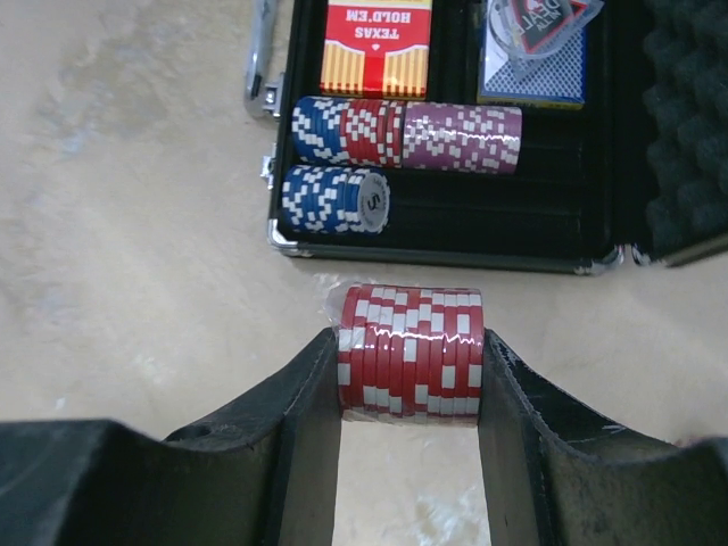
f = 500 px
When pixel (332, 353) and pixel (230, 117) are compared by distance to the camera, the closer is pixel (332, 353).
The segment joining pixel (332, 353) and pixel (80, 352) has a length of 26.8 cm.
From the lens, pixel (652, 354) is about 29.0 cm away.
